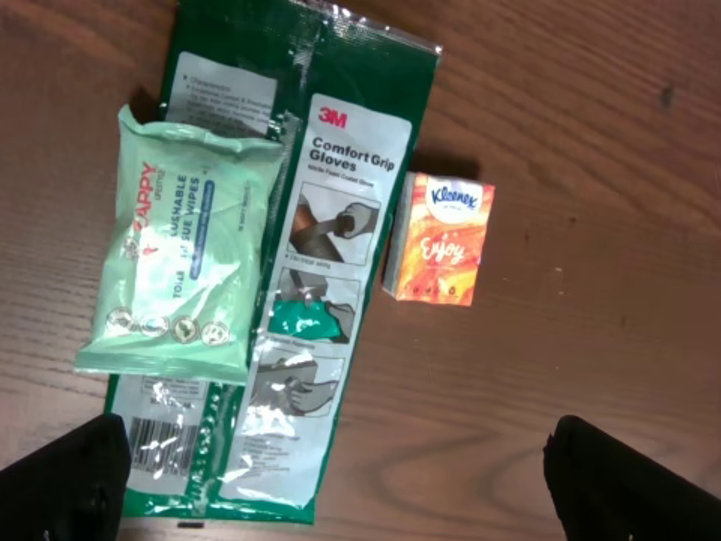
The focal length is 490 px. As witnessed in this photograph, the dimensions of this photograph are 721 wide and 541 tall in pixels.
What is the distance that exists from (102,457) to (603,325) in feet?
1.21

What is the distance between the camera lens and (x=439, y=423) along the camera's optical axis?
13.59 inches

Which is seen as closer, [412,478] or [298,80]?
[298,80]

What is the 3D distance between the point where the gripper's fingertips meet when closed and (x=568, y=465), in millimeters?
44

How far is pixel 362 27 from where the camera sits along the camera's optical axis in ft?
0.85

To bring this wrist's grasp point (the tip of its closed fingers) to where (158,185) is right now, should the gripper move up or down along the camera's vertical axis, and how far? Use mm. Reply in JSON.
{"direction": "up", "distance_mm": 73}

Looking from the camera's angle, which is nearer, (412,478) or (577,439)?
(577,439)

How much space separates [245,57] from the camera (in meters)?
0.24

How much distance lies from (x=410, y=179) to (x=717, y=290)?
0.30 m

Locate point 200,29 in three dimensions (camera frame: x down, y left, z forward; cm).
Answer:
(-11.7, 7.8, 23.3)

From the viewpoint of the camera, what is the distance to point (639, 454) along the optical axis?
0.08m

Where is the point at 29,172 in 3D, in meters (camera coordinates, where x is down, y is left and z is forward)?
(-0.048, 0.162, 0.229)

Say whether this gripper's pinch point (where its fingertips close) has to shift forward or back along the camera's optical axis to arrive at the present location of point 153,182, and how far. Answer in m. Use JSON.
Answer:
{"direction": "forward", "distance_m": 0.121}

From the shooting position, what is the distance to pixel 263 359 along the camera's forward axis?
27.3 centimetres

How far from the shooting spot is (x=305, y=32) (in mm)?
249

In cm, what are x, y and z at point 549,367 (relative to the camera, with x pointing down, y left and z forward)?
(7.1, -13.8, 36.6)

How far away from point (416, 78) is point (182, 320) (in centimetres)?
18.1

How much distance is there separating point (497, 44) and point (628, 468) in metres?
0.28

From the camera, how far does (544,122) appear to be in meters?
0.32

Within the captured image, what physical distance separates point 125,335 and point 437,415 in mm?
213

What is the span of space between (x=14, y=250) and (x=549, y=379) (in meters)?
0.35

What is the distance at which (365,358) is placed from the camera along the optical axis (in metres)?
0.31

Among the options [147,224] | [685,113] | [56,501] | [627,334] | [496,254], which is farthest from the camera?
[627,334]

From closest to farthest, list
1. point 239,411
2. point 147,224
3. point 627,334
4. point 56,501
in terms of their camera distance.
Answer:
1. point 56,501
2. point 147,224
3. point 239,411
4. point 627,334

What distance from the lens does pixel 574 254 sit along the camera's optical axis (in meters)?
0.35

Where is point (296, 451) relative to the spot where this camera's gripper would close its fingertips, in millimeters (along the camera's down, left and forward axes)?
(76, 33, 198)

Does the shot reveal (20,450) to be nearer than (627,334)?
Yes
